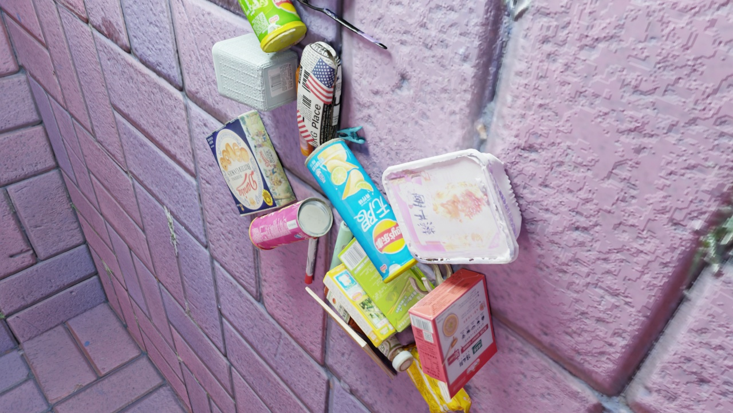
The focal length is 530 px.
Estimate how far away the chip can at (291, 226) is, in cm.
97.4
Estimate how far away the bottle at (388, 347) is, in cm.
88.4
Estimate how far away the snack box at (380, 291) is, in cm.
80.9
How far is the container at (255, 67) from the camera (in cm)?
82.1
